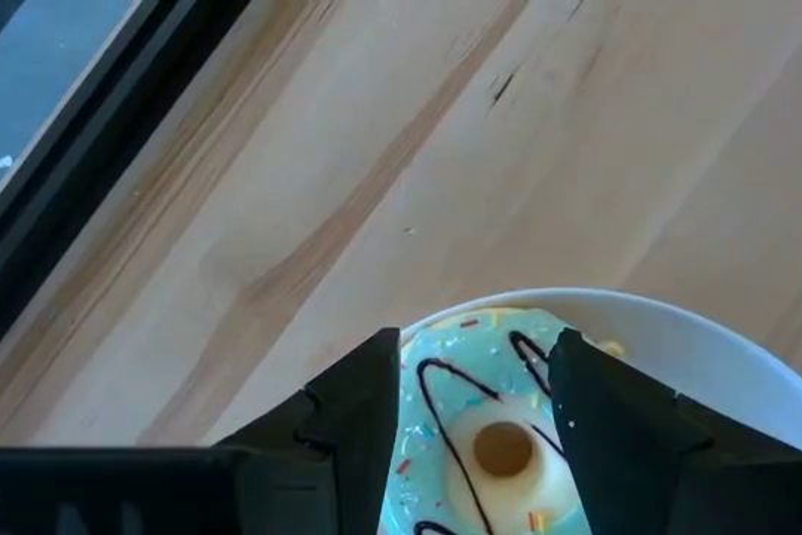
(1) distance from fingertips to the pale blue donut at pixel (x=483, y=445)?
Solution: Approx. 2.0 centimetres.
